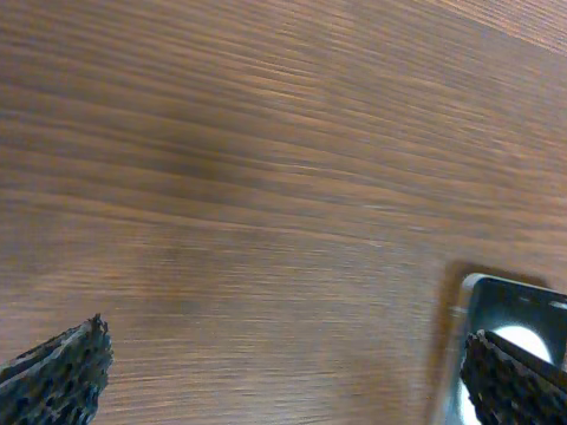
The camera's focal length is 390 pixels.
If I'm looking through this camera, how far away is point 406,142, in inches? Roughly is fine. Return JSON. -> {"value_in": 6}
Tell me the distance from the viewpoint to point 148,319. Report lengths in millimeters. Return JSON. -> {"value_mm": 128}
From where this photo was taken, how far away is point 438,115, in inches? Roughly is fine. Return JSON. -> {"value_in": 7}
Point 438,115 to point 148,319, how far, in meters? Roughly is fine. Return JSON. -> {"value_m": 0.14}
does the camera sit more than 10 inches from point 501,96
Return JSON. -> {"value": false}
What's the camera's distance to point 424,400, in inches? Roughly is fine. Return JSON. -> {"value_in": 7}
